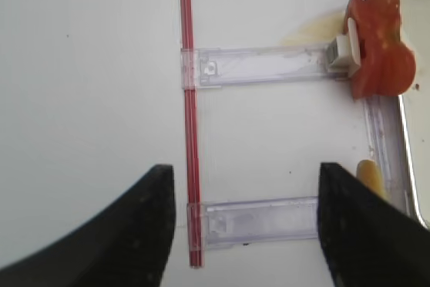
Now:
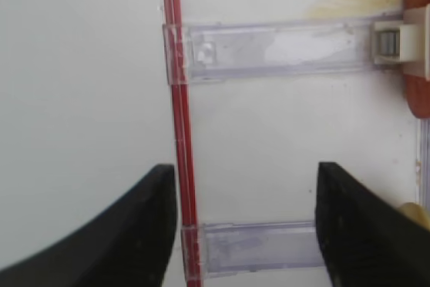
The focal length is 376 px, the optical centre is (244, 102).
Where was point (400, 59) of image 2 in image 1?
[339, 56]
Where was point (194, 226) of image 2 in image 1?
[197, 202]
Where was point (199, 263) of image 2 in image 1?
[201, 235]
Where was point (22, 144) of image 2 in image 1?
[69, 136]
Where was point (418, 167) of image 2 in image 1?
[371, 152]
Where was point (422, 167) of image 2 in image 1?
[375, 152]
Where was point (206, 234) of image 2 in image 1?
[207, 208]
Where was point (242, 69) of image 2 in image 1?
[236, 80]
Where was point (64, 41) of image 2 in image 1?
[111, 61]
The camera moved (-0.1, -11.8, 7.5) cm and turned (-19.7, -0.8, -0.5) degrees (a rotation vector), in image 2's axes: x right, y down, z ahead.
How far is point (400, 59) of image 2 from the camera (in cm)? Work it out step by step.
Same point in image 1: (339, 56)
Lens distortion: small
Without the rotation = (339, 56) rotated by (19.7, 0.8, 0.5) degrees = (357, -86)
Shift in y = -86 - 59 = -145 px
Pixels from centre = -86 - 102 = -188 px
Depth = (focal length × move down - pixels from centre × move ahead) / shift = (376 × (-11.8) - (-188) × 7.5) / (-145) = (-4436.8 - (-1410)) / (-145) = -3026.8 / (-145) = 20.9 cm
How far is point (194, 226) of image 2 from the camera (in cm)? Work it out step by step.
Same point in image 1: (197, 202)
Lens distortion: small
Without the rotation = (197, 202) rotated by (19.7, 0.8, 0.5) degrees = (203, 70)
Shift in y = 70 - 226 = -156 px
Pixels from centre = 70 - 102 = -32 px
Depth = (focal length × move down - pixels from centre × move ahead) / shift = (376 × (-11.8) - (-32) × 7.5) / (-156) = (-4436.8 - (-240)) / (-156) = -4196.8 / (-156) = 26.9 cm
